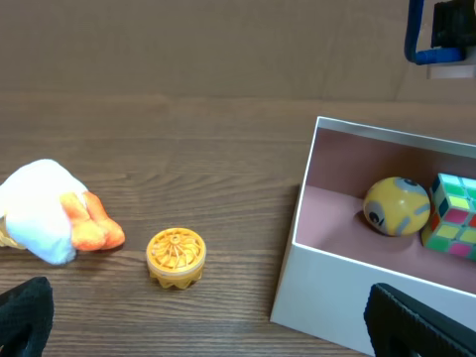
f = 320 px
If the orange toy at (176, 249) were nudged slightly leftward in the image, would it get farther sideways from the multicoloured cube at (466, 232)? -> Yes.
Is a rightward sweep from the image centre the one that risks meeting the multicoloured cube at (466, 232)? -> Yes.
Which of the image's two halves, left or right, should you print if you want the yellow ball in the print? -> Right.
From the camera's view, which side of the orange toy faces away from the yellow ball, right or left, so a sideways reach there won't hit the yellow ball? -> Left.
